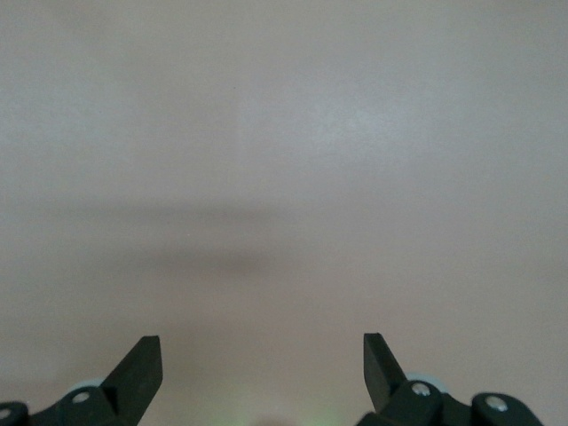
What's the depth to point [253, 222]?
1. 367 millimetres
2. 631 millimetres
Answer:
2
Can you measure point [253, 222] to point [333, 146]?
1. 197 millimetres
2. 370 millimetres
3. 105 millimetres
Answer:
1
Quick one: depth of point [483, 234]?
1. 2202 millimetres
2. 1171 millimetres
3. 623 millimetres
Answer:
3
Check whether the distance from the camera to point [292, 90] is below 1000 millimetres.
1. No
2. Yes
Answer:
2
